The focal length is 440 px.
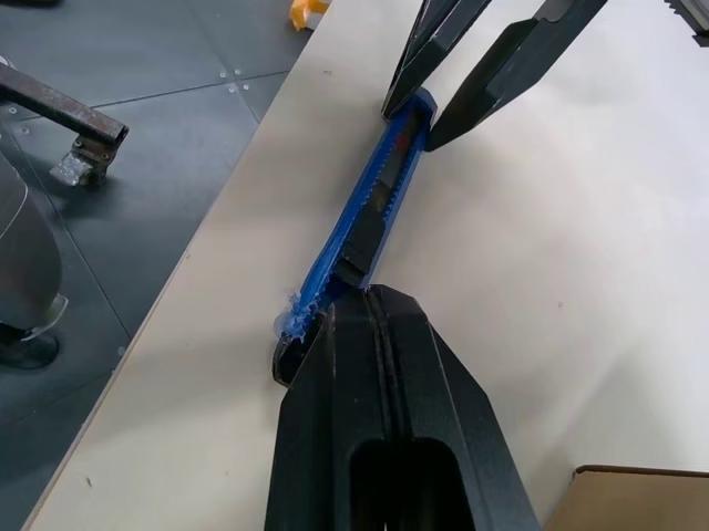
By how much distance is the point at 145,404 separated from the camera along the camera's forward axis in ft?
0.318

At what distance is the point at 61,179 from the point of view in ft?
2.617

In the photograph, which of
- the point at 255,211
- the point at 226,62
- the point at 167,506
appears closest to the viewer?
the point at 167,506

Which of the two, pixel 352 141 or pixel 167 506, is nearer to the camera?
pixel 167 506

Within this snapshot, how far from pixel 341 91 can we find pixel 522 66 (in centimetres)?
5.9

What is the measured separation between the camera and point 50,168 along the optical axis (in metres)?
0.829

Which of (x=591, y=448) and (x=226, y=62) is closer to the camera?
(x=591, y=448)

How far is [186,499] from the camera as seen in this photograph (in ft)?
0.306

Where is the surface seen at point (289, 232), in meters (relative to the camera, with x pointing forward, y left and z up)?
(0.126, 0.017, 0.009)

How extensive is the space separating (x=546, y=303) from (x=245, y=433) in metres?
0.114

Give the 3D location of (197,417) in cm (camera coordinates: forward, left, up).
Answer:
(10.0, 3.4, -3.5)

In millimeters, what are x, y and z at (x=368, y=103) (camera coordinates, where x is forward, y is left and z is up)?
(157, -7, 57)

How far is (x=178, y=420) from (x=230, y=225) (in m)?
0.051

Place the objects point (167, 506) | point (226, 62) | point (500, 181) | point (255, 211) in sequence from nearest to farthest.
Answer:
1. point (167, 506)
2. point (255, 211)
3. point (500, 181)
4. point (226, 62)

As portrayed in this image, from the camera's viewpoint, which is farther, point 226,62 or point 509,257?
point 226,62

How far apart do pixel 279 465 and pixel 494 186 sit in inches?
5.53

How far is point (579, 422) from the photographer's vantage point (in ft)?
0.482

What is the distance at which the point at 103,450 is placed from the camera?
9.1 centimetres

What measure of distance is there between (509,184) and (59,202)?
881mm

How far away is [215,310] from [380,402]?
0.202 feet

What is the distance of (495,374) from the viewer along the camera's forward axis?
137 mm

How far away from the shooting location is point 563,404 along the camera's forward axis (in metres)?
0.146

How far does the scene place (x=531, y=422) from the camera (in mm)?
138
